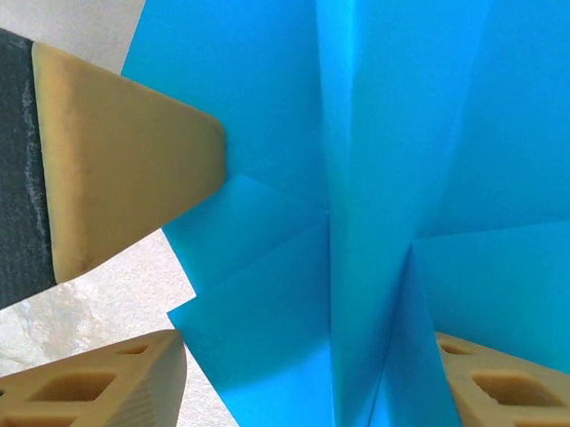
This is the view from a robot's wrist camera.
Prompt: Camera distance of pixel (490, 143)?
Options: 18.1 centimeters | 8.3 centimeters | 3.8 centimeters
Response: 8.3 centimeters

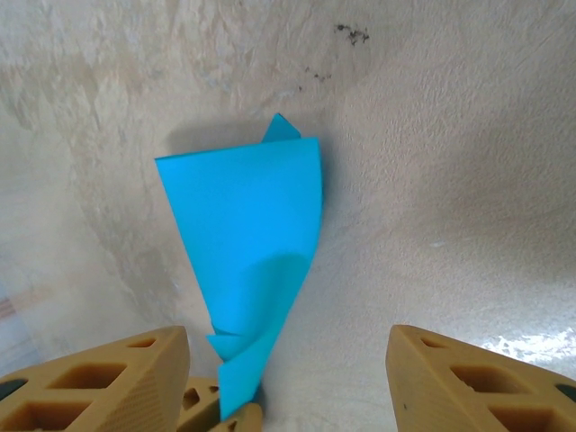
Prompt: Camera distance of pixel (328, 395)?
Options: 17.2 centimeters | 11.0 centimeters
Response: 17.2 centimeters

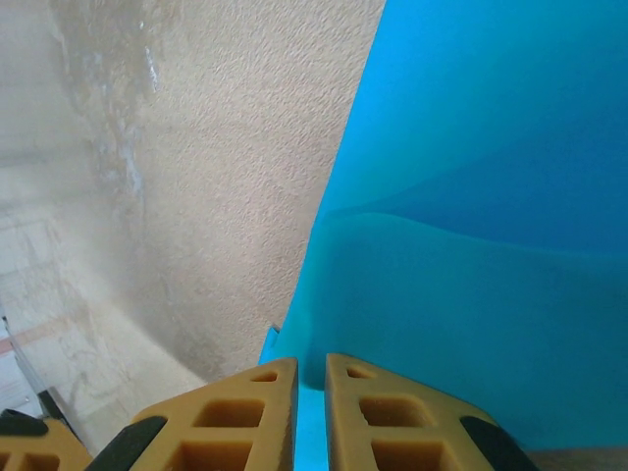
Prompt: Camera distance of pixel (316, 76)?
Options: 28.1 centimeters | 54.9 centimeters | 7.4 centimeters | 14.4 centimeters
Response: 7.4 centimeters

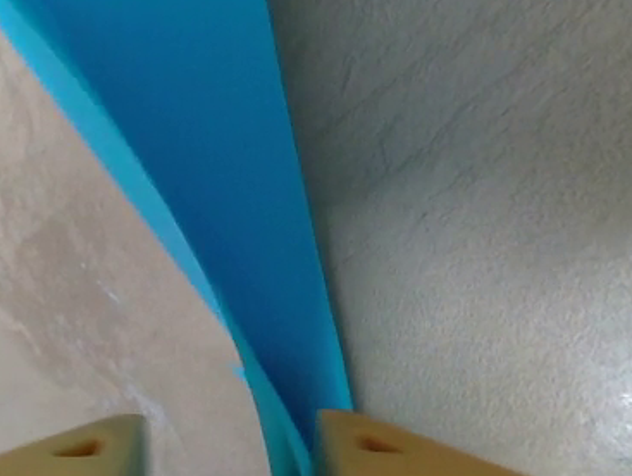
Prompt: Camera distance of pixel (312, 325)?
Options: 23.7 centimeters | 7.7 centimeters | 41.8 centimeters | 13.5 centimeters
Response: 13.5 centimeters

